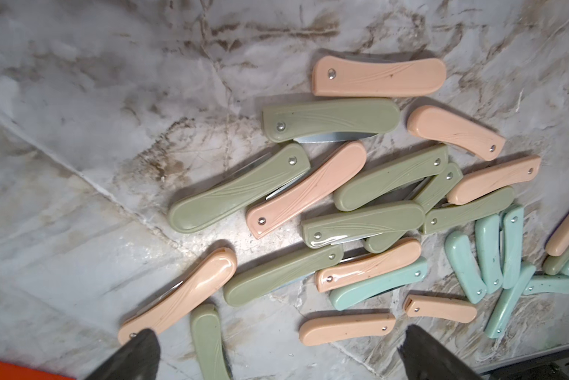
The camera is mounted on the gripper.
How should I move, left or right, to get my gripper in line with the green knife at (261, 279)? left
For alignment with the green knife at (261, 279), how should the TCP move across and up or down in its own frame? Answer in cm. left: 1.4 cm and down: 4.7 cm
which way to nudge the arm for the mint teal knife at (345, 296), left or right right
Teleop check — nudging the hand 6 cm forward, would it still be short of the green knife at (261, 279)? yes
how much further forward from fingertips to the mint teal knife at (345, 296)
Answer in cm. ~9.3 cm
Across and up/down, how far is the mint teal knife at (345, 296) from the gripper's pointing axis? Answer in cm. right: 5.6 cm and down: 7.9 cm
